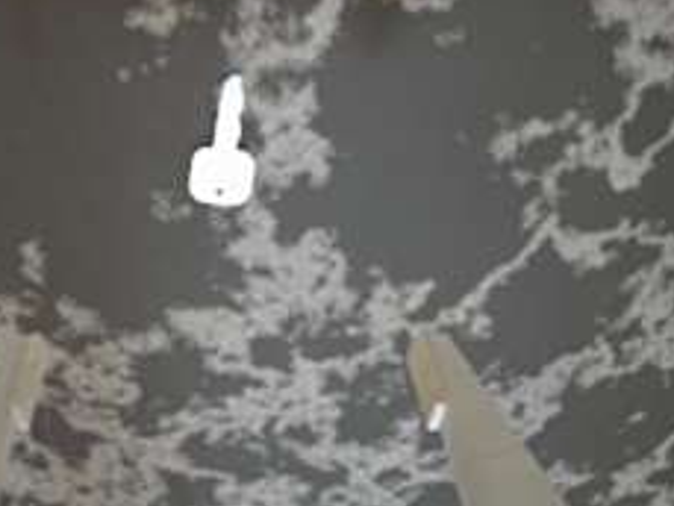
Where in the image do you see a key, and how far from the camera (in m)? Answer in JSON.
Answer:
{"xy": [225, 154], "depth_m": 0.195}

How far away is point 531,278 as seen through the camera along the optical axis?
0.828ft

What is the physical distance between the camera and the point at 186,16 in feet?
0.56

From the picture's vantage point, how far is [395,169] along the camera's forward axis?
0.21 meters

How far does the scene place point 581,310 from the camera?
27.0 centimetres

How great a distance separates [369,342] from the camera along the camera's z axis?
257 millimetres

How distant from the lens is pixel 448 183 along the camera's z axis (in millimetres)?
219

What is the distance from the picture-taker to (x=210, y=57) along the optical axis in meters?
0.18

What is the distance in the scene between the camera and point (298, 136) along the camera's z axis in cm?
20.0
